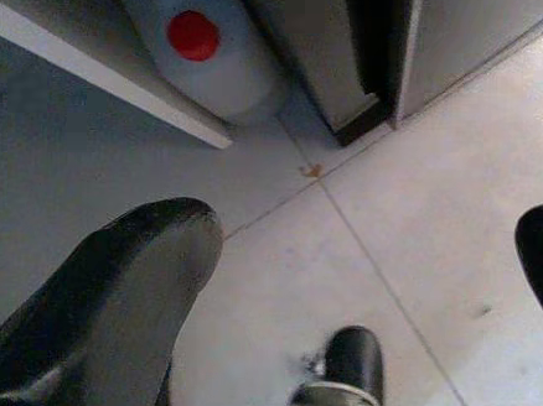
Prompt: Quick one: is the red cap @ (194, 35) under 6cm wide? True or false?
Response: true

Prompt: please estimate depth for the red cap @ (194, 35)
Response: The distance between the lens and the red cap @ (194, 35) is 449mm.

